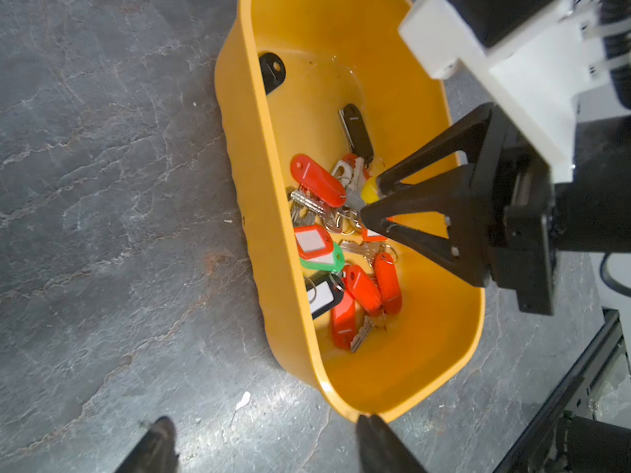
Which way should you move, and how far in each direction, so you point directly at the box seen at (388,12)? Use centimetres. Roughly is fine. -> right by 8, up by 11
lateral delta fingertips to the keys seen at (336,247)
Use centimetres. Roughly is fine. -> right by 5
remaining TCP advance to the keys seen at (336,247)? Use centimetres. Roughly is fine. Digits only. -> 16
What forward distance along the gripper's axis separates the fingertips from the box seen at (388,12)? Use centimetres. Roughly is fine. Digits only. -> 21
